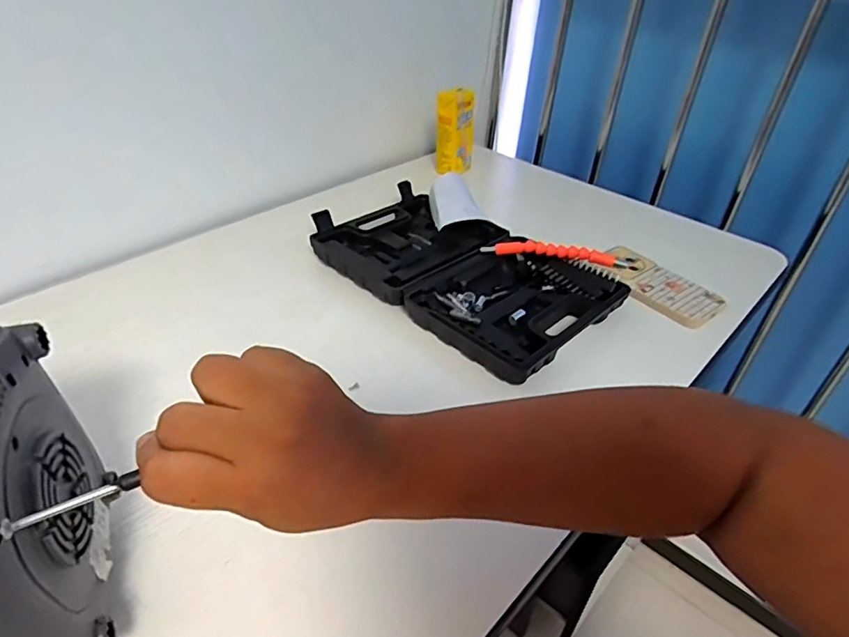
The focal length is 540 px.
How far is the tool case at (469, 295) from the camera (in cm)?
65.9
